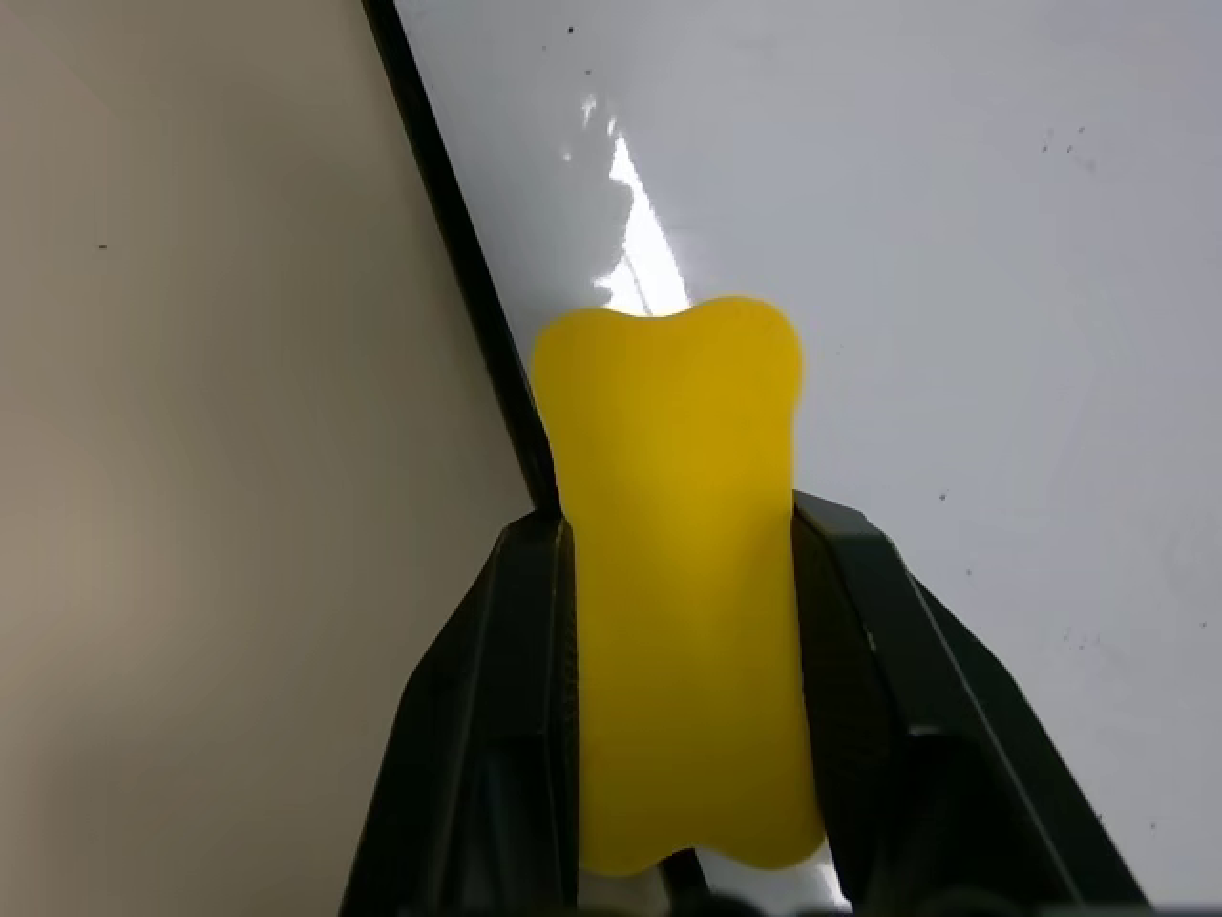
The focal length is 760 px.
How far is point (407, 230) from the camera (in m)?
0.116
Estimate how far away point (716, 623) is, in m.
0.083
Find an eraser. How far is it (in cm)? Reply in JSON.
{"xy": [680, 593], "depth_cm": 8.4}
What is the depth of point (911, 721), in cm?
6.1
